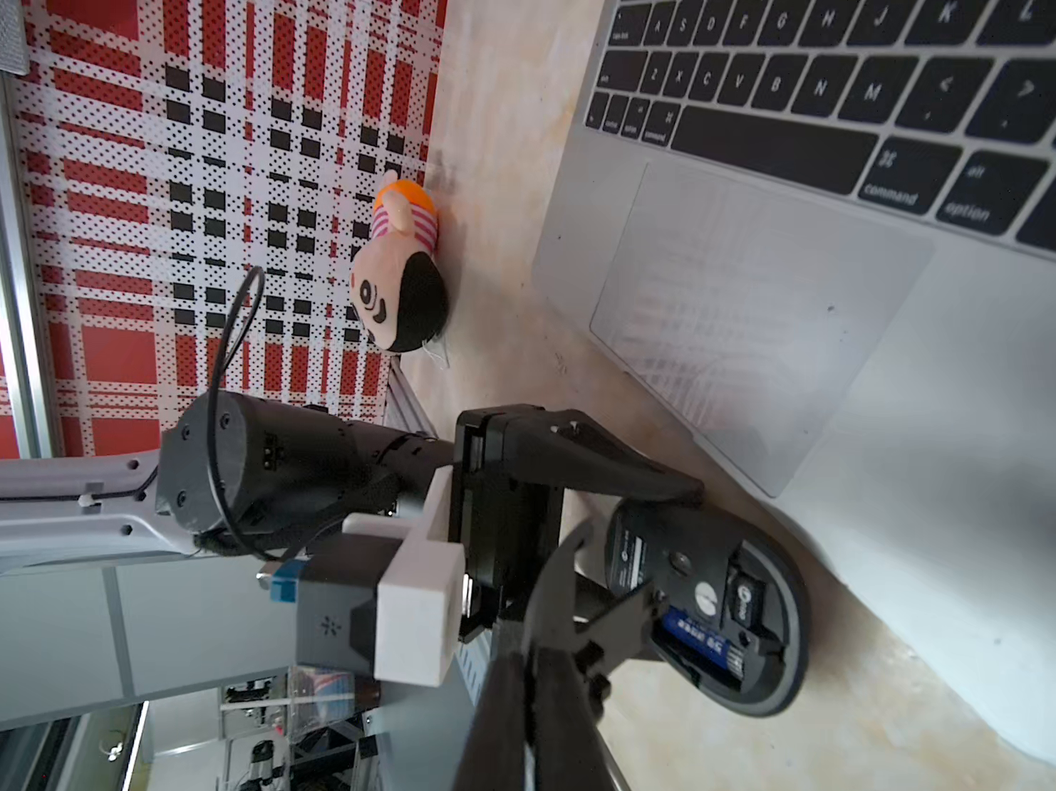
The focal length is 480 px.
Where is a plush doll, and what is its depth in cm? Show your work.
Position in the image: (399, 297)
Endpoints: (352, 267), (433, 257)
Size in the image = √((433 − 352)² + (267 − 257)²) = 82 px
True size ≈ 8.2 cm
Depth = focal length × true size ÷ size in the image = 480 × 8.2 ÷ 82 = 48.0 cm
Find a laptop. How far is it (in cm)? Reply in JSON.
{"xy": [873, 238], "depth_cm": 14.3}
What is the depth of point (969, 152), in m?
0.12
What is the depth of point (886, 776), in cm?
14.1
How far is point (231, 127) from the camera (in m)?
0.56
